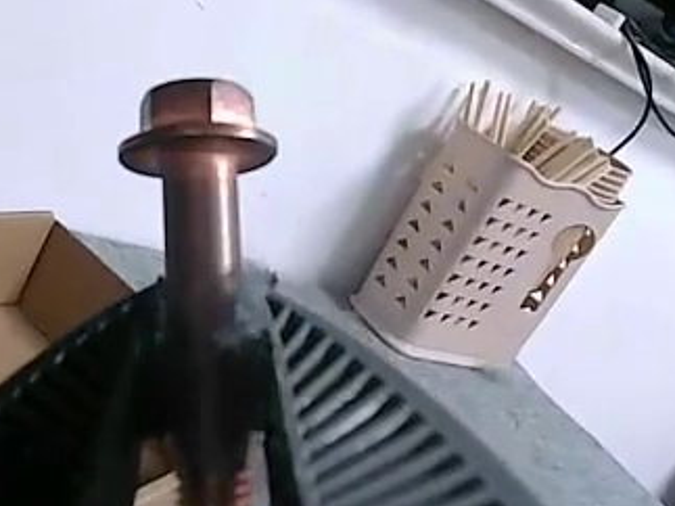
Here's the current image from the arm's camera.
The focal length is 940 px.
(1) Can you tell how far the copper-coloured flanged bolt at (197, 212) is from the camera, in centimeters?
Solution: That's 11 cm.
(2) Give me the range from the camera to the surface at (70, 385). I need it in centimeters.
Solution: The surface at (70, 385) sits about 11 cm away.
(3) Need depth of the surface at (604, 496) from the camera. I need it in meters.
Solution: 0.64 m from the camera.
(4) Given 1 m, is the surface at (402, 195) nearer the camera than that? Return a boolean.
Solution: True
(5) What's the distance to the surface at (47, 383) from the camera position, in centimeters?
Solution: 11 cm from the camera.
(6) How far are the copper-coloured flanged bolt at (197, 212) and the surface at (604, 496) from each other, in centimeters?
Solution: Somewhere around 59 cm.
